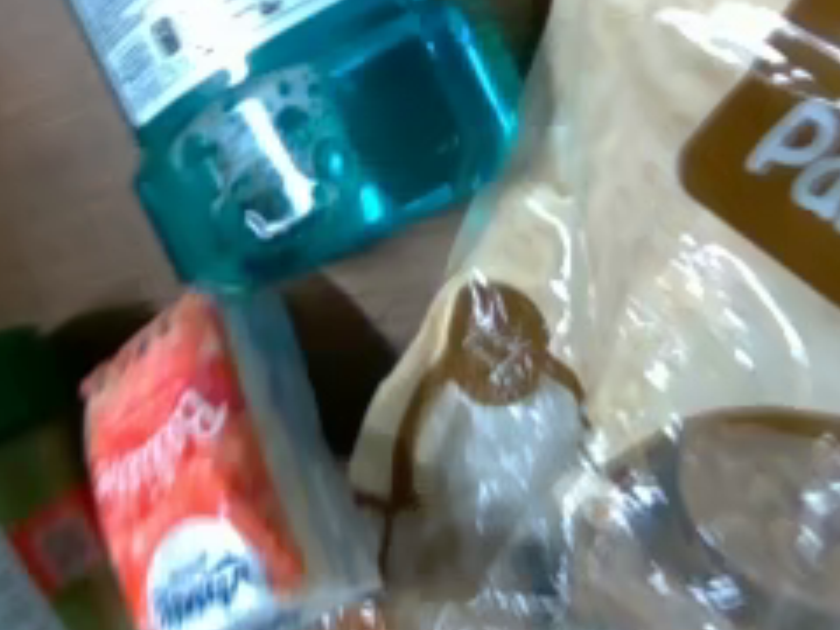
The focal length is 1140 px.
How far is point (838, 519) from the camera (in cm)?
17.3
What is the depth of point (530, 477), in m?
0.216
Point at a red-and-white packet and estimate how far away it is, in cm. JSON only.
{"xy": [246, 547], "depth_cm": 22.2}
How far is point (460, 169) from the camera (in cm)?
20.6
